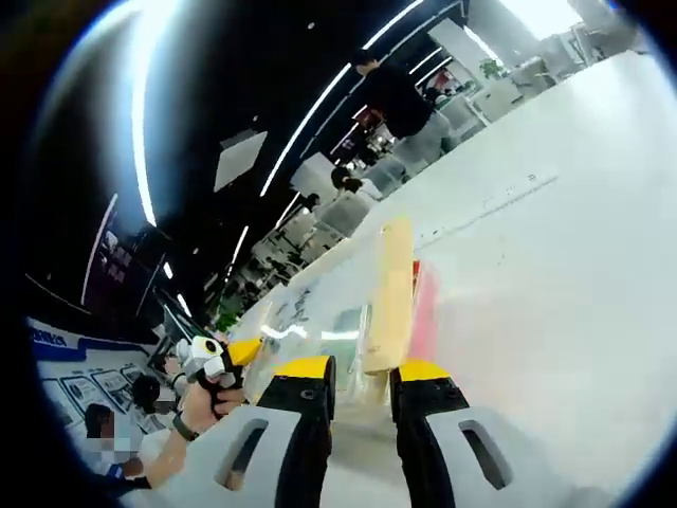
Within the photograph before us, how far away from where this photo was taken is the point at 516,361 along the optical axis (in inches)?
5.03

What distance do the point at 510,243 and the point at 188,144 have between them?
3.145 meters

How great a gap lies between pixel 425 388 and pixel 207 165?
11.892 ft

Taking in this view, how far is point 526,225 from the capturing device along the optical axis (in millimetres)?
215

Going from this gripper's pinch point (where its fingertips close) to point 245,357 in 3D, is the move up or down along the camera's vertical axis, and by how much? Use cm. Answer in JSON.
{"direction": "down", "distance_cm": 6.3}

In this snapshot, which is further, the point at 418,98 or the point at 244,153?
the point at 244,153

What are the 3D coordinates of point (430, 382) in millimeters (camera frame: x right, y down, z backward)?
(29, 52, -80)

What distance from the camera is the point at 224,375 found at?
22.1 cm

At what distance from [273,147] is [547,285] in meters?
4.406

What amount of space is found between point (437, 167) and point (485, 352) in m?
0.731

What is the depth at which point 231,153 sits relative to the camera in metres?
2.505

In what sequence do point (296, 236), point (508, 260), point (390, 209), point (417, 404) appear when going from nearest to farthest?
point (417, 404), point (508, 260), point (390, 209), point (296, 236)

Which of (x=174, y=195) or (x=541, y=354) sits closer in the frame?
(x=541, y=354)

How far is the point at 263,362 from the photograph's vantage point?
22.6cm

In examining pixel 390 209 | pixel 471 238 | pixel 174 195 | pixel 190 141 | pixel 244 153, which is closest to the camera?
pixel 471 238

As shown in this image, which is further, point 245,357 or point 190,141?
point 190,141

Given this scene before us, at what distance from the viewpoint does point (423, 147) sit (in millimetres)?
1739

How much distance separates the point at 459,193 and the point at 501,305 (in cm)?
32.6

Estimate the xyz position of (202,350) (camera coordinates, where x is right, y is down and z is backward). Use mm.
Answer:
(-246, 144, -262)

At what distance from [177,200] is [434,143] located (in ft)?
11.301

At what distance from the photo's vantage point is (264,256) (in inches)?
184.63

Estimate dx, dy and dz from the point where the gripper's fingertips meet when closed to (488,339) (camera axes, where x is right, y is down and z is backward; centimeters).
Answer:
(10.1, 1.6, -3.8)

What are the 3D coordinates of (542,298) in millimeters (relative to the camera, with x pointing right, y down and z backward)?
(156, 35, -144)

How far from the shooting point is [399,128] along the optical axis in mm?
1712

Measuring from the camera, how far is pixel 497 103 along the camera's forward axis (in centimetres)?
207.5

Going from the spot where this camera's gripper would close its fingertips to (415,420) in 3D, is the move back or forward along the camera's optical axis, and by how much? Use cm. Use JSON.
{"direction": "back", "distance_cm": 6.9}

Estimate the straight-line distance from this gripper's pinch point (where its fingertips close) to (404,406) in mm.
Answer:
61
